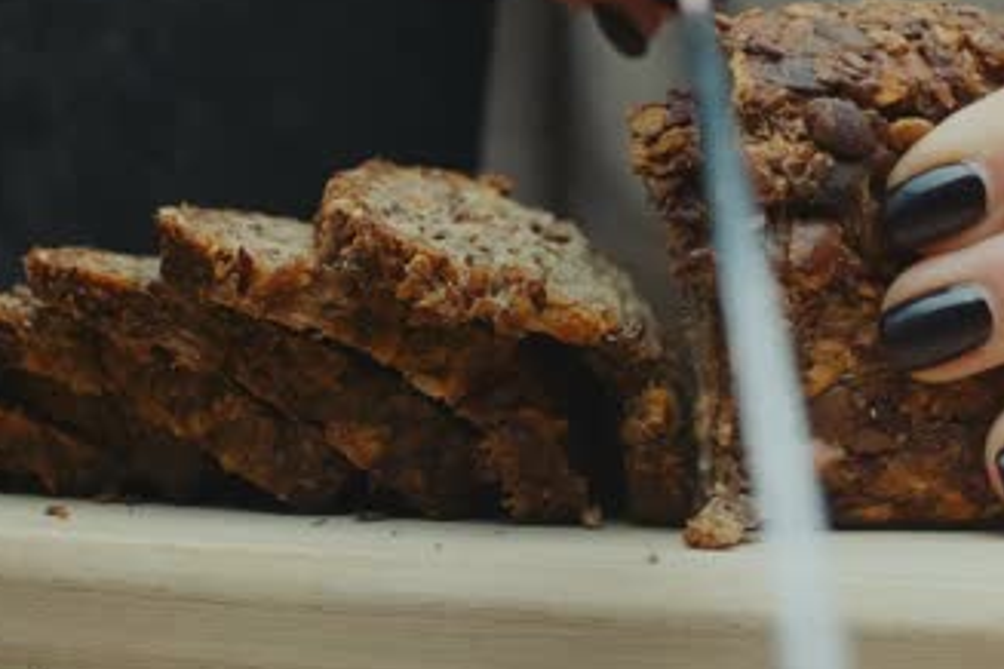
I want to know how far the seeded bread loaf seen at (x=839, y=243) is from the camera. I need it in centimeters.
46.1 cm.
